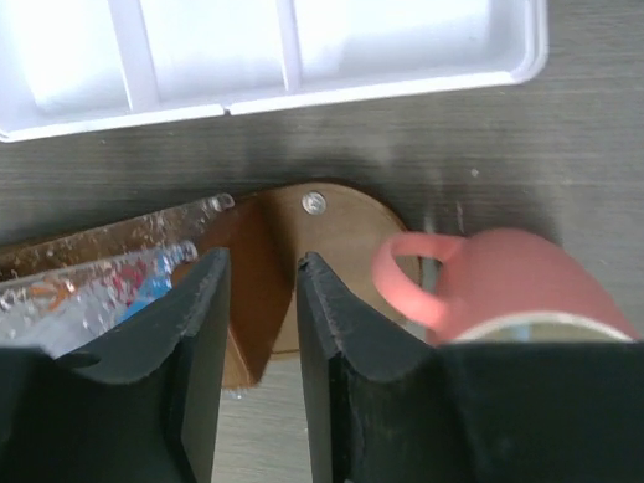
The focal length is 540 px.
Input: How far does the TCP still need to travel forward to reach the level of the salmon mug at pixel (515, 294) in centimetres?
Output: 1.6cm
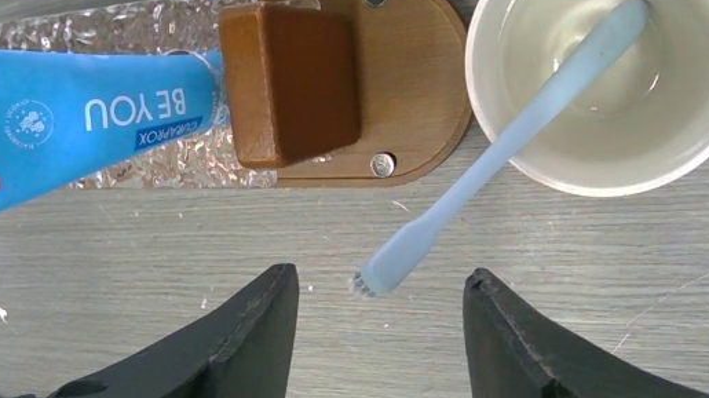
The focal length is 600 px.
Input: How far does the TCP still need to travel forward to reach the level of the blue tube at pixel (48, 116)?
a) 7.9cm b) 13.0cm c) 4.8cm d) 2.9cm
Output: c
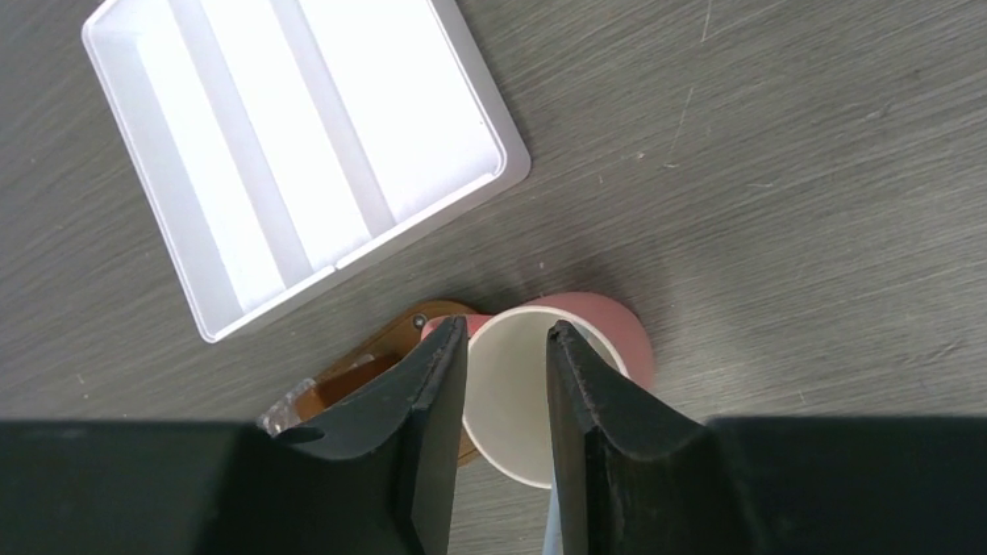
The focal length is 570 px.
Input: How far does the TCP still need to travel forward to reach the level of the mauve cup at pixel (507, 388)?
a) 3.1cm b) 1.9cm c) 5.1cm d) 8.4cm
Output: c
